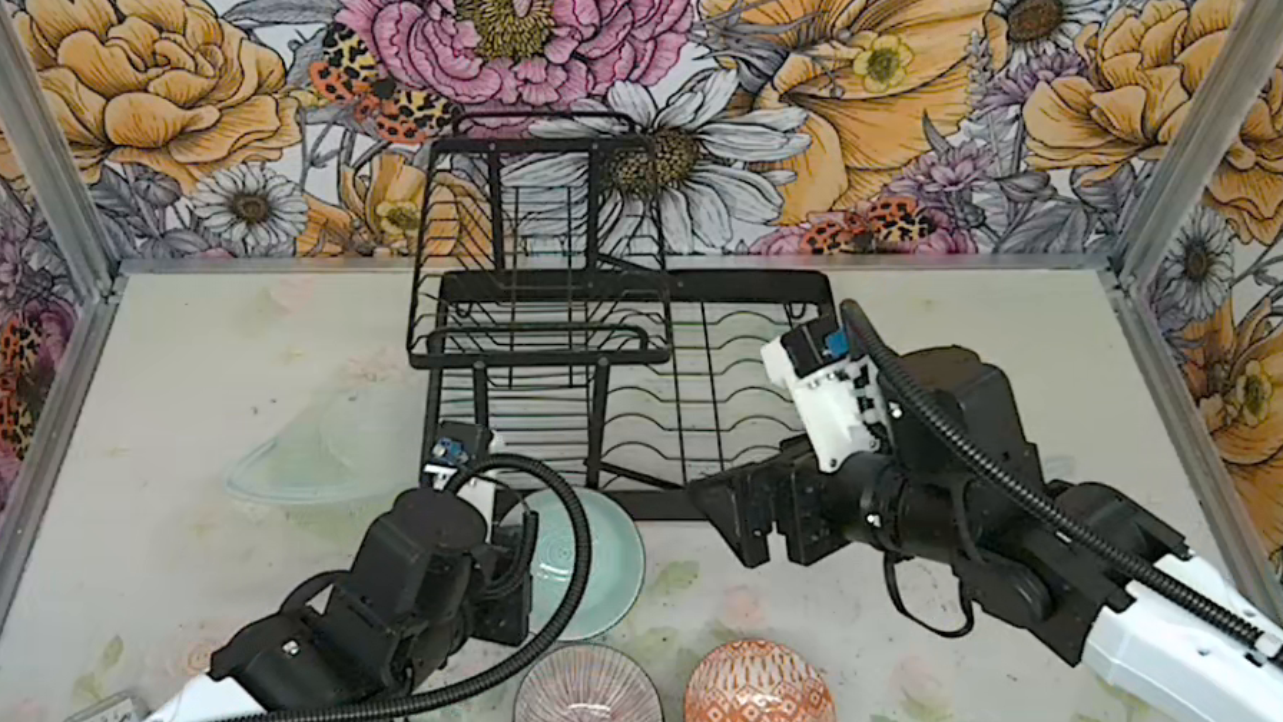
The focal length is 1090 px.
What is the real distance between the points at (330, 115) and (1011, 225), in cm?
77.5
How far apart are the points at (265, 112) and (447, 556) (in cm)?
68.3
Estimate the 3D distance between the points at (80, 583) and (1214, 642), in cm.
88.4
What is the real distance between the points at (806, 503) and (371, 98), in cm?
66.7
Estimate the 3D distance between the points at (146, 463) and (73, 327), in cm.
26.6
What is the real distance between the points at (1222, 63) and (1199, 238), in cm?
19.3
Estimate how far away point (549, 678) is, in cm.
85.7
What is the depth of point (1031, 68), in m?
1.087
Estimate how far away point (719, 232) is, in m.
1.259
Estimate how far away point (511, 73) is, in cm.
108.6
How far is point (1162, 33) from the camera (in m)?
1.065
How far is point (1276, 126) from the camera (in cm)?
104.2
